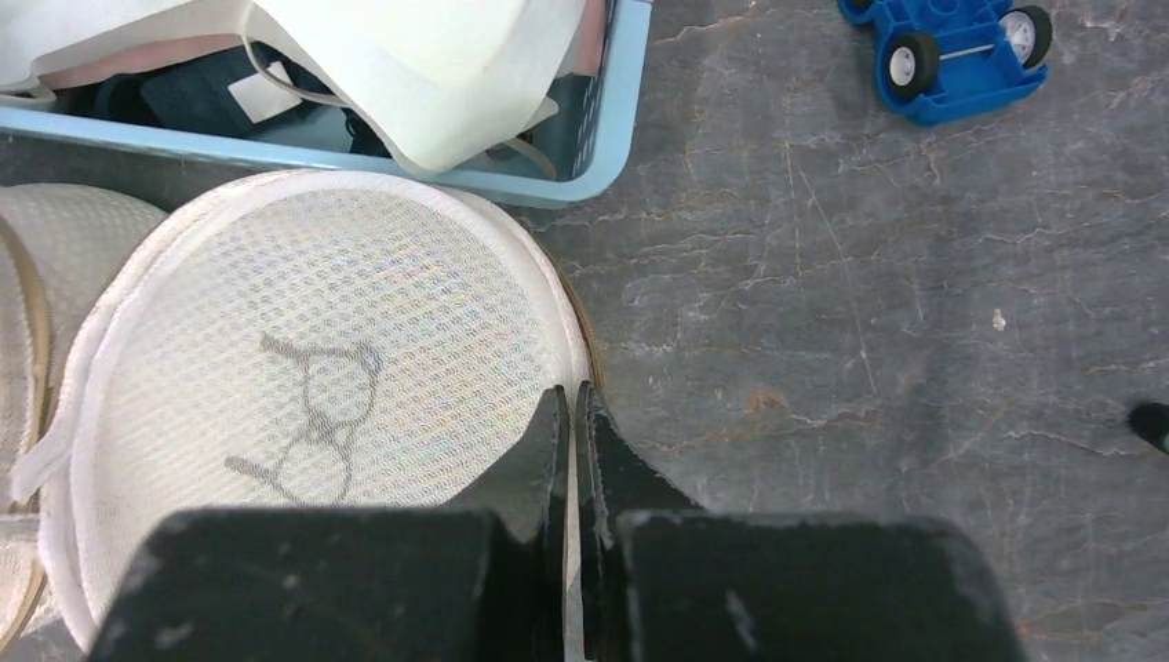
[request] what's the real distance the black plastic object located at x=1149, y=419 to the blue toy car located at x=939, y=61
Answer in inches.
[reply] 8.4 in
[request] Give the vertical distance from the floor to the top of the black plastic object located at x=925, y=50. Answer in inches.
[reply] It reaches 1.8 in.
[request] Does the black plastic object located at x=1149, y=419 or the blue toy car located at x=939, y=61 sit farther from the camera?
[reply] The black plastic object, by depth.
